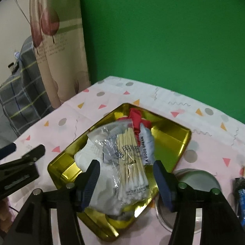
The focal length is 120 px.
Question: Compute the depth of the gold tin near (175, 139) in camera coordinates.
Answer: ~24.4 cm

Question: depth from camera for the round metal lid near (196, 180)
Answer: ~14.0 cm

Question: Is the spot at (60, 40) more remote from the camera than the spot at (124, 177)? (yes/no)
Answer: yes

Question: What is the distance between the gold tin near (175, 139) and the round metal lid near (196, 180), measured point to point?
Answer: ~11.5 cm

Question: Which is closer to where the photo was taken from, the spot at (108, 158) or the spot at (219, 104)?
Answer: the spot at (108, 158)

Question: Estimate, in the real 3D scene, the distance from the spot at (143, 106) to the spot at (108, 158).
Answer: ~22.6 cm

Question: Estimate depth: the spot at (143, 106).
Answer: ~35.2 cm

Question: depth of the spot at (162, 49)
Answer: ~33.3 cm

